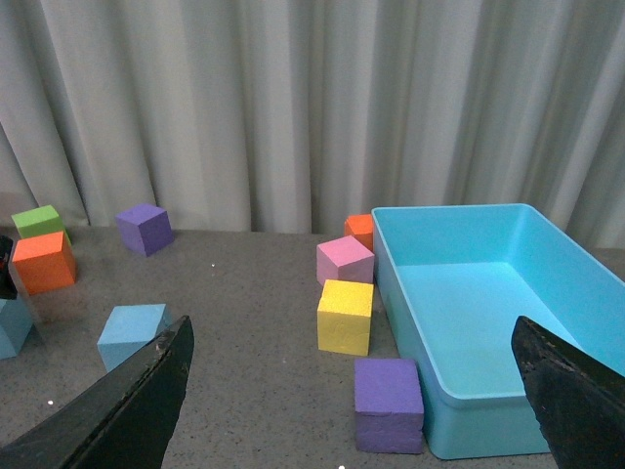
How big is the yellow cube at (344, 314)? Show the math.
Physical size ≈ 8.3 cm
Endpoints: (341, 351), (347, 281)
Apparent size = √((347 - 341)² + (351 - 281)²) = 70 px
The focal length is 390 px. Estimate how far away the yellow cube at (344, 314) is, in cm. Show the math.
Depth = focal length · physical size / apparent size = 390 · 8.3 / 70 = 46.2 cm
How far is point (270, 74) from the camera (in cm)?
58.0
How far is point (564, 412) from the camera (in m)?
0.082
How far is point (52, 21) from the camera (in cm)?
53.9
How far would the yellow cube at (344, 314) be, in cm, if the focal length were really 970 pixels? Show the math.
Depth = focal length · physical size / apparent size = 970 · 8.3 / 70 = 115.0 cm
